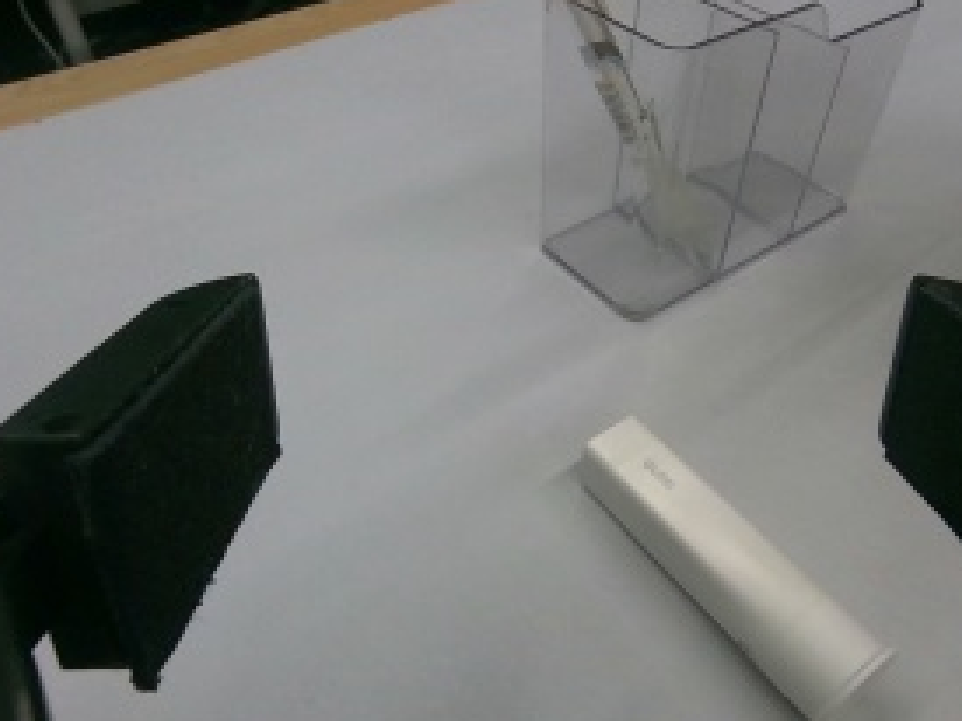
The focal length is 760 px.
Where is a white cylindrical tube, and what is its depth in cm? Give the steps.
Pixel: (795, 631)
Edge pixels: (592, 443), (854, 690)
Span in pixels = sqrt((854 - 592)**2 + (690 - 443)**2) = 360 px
True span ~ 8.6 cm
Depth = focal length * true span / span in pixels = 760 * 8.6 / 360 = 18.2 cm
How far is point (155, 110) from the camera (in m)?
0.39
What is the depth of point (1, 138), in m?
0.37
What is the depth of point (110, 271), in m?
0.30
